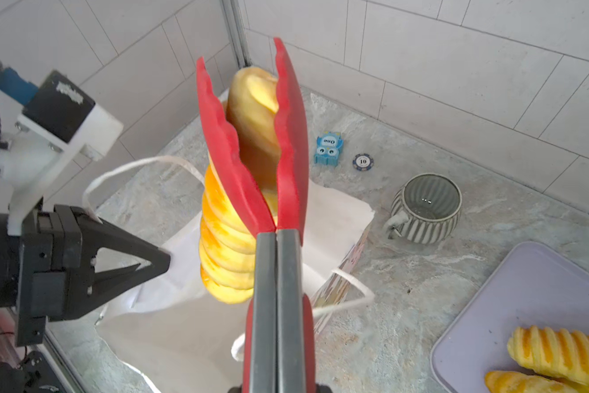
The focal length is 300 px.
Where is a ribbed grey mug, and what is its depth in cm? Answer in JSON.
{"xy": [428, 199], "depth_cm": 49.5}
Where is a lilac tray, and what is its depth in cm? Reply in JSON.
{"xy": [538, 289], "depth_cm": 44.7}
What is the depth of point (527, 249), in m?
0.47
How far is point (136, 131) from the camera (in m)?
0.70
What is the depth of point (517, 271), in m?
0.46
